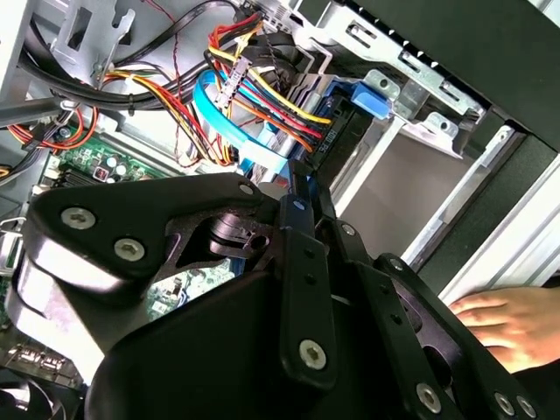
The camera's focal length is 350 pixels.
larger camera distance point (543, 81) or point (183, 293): Point (183, 293)
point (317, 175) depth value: 16.9 centimeters
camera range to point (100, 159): 29.5 centimeters
